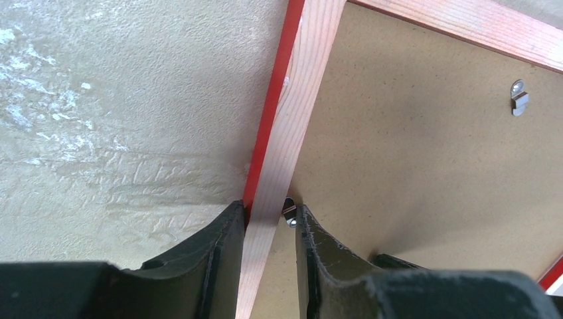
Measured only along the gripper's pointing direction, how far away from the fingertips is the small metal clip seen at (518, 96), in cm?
5.0 centimeters

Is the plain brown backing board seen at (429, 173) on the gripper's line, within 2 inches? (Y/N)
N

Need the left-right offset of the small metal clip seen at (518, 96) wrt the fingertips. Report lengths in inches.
right 5.4 inches

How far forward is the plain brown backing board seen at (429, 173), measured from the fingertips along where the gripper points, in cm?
2.6 centimeters

